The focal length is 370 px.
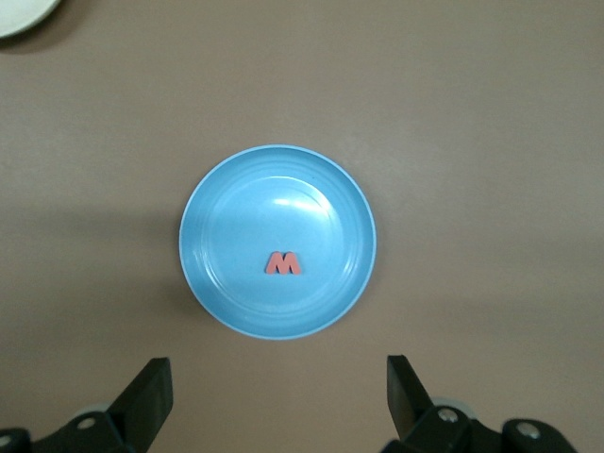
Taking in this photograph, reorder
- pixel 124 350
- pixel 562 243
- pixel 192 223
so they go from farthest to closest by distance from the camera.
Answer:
pixel 562 243
pixel 124 350
pixel 192 223

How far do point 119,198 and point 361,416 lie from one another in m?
0.358

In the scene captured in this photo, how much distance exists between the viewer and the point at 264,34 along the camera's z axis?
37.5 cm

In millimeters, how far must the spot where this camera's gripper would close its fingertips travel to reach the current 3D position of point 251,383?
268

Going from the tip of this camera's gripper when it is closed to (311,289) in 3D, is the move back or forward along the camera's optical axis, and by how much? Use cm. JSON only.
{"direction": "forward", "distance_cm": 22.8}

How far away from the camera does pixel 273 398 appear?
1.331 feet

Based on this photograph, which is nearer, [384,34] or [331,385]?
[384,34]

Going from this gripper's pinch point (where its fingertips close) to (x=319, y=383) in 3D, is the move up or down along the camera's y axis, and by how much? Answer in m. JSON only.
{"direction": "down", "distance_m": 0.115}

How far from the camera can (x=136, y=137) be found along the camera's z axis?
374 millimetres

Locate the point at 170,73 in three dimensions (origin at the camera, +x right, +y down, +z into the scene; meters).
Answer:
(-0.137, -0.159, 0.372)

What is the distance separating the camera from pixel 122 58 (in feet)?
1.206

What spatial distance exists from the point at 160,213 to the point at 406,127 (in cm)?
27.7

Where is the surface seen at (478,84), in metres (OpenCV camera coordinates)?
(0.190, -0.157, 0.395)

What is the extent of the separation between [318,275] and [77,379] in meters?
0.283

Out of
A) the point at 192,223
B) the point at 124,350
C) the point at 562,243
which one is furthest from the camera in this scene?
the point at 562,243

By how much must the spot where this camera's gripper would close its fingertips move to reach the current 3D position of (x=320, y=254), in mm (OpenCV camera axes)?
(28, -32, 227)

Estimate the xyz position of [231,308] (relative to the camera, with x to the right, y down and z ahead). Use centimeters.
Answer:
(-7.5, 8.3, 37.9)

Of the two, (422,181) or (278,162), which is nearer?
(278,162)

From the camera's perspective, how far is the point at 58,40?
36.2cm

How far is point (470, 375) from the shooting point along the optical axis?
0.420 metres

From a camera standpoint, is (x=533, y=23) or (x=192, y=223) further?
(x=533, y=23)

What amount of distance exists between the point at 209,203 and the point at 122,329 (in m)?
0.168

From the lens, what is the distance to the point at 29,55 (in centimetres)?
36.1

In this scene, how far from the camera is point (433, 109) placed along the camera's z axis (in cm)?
39.4

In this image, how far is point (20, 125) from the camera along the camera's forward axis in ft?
1.200

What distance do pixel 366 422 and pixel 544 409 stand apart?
21.4 centimetres

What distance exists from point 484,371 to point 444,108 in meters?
0.303
